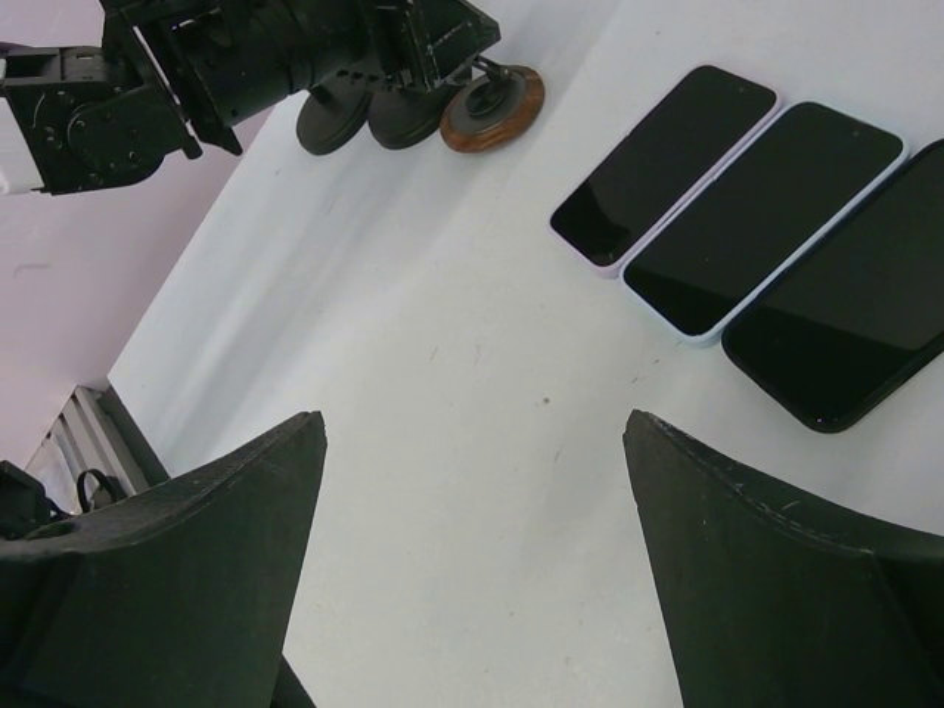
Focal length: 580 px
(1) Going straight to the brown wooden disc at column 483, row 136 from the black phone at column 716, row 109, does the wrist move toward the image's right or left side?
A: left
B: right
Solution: A
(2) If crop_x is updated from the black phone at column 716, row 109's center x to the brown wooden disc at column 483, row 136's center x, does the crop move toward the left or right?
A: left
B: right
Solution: A
